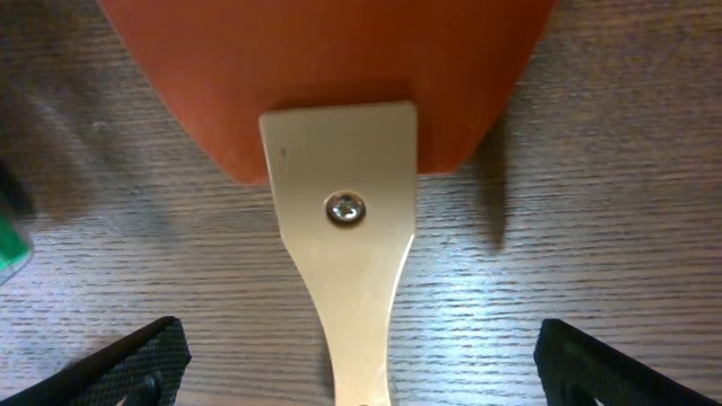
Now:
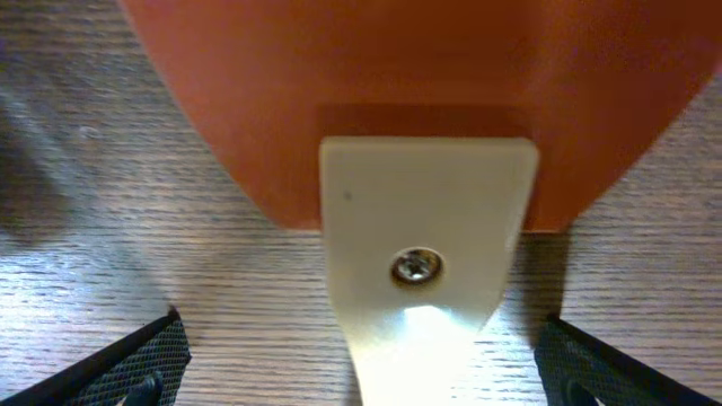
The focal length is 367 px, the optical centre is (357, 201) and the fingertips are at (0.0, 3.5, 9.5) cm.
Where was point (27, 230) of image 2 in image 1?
[59, 208]
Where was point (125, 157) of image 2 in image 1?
[128, 143]
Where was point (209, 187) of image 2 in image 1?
[192, 163]
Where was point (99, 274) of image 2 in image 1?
[115, 242]
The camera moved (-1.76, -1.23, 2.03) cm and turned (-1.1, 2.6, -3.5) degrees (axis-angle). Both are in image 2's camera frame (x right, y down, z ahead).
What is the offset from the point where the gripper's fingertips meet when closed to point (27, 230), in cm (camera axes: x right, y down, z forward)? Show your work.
Same point in image 1: (59, 208)
Lens distortion: small
Corrected for the turn = (59, 208) rotated by (1.1, -2.6, 3.5) degrees = (31, 182)
Disparity in y = 182 - 230 = -48 px
Pixels from centre = 182 - 201 = -19 px
Depth = (focal length * move down - pixels from centre * move ahead) / disparity = (367 * (-1.23) - (-19) * 2.03) / (-48) = (-451.41 - (-38.57)) / (-48) = -412.84 / (-48) = 8.6 cm
Right of the camera = (x - centre x) * depth / focal length = (27 - 357) * 8.6 / 367 = -7.7 cm
Down from the camera = (y - centre y) * depth / focal length = (230 - 201) * 8.6 / 367 = 0.7 cm
From the fingertips = (right, down, depth) - fingertips = (-7.7, 0.7, 8.6) - (0.0, 3.5, 9.5) = (-7.7, -2.8, -0.9) cm
Between the fingers? no
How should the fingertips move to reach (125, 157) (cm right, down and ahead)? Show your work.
Same point in image 1: (128, 143)
Lens distortion: small
Corrected for the turn = (128, 143) rotated by (1.1, -2.6, 3.5) degrees = (108, 119)
Disparity in y = 119 - 157 = -38 px
Pixels from centre = 119 - 201 = -82 px
Depth = (focal length * move down - pixels from centre * move ahead) / disparity = (367 * (-1.23) - (-82) * 2.03) / (-38) = (-451.41 - (-166.46)) / (-38) = -284.95 / (-38) = 7.5 cm
Right of the camera = (x - centre x) * depth / focal length = (125 - 357) * 7.5 / 367 = -4.7 cm
Down from the camera = (y - centre y) * depth / focal length = (157 - 201) * 7.5 / 367 = -0.9 cm
From the fingertips = (right, down, depth) - fingertips = (-4.7, -0.9, 7.5) - (0.0, 3.5, 9.5) = (-4.7, -4.4, -2.0) cm
Between the fingers? no
